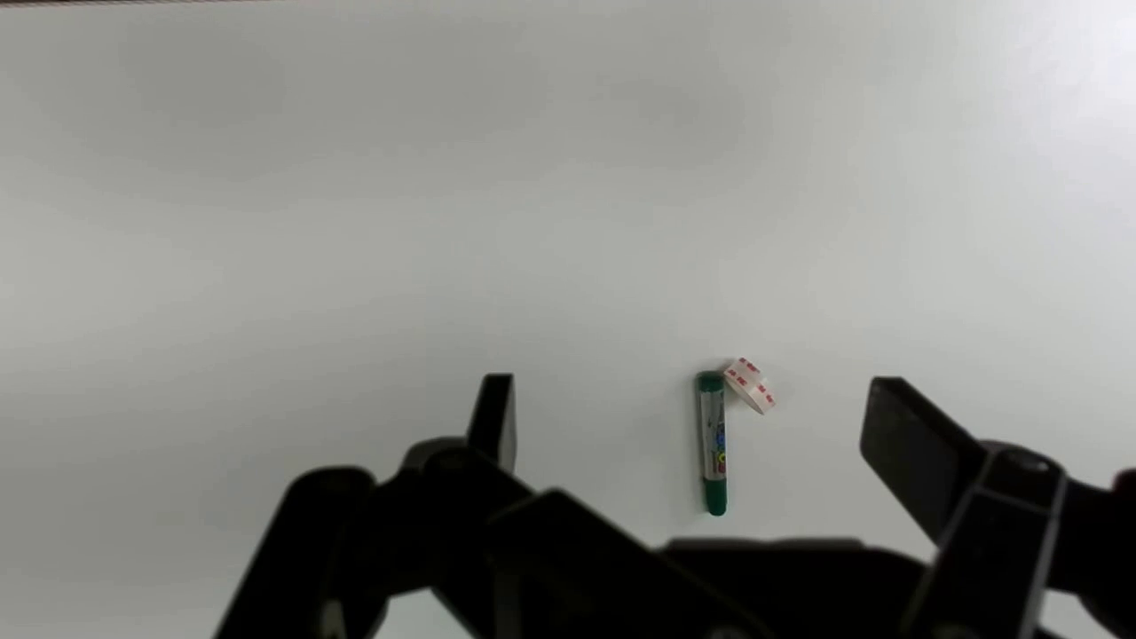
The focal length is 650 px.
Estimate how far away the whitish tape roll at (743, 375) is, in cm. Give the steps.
True size ~ 4.3 cm
Opposite edges: (731, 364), (773, 406)
Size in pixels = sqrt((773 - 731)**2 + (406 - 364)**2) = 59 px
Distance = focal length * true size / size in pixels = 650 * 4.3 / 59 = 47.4 cm
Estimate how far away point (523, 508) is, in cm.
9.5
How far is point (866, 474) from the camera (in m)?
0.562
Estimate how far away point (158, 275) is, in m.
0.426
